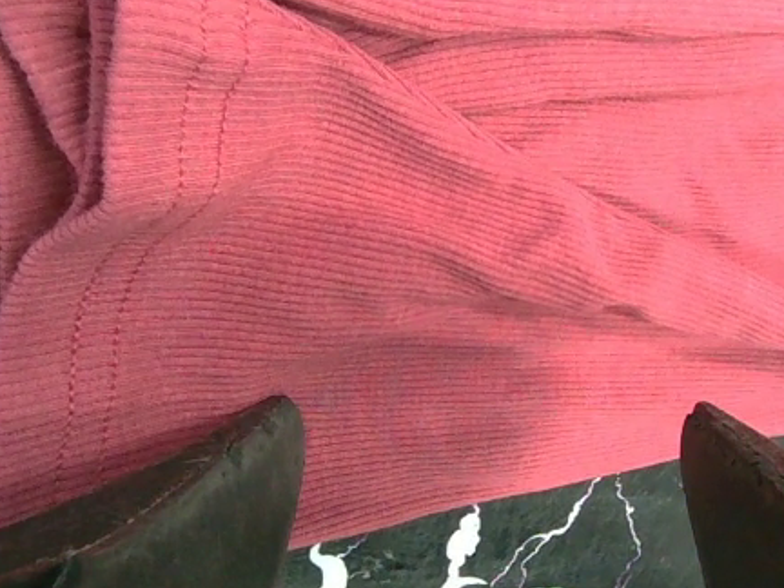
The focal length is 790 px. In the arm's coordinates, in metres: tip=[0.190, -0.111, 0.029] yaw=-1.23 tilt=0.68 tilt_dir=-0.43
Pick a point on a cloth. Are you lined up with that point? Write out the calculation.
Cloth: pixel (505, 164)
Spot straight below the gripper: (450, 381)
Gap right in the image ~ 0.010 m
Gap up in the image ~ 0.045 m
Image right, in the arm's axes = (cos(yaw), sin(yaw)) = (cos(-1.23), sin(-1.23)) = (0.334, -0.942)
Image up, in the arm's axes = (-sin(yaw), cos(yaw)) = (0.942, 0.334)
Move = gap right * image right + gap up * image up = 0.010 * (0.334, -0.942) + 0.045 * (0.942, 0.334) = (0.046, 0.006) m
Target = tip + move = (0.190, -0.111) + (0.046, 0.006) = (0.236, -0.105) m
Distance to move = sqrt(0.046**2 + 0.006**2) = 0.046 m
Lined up (within 0.02 m)? 0.046 >= 0.02, so no
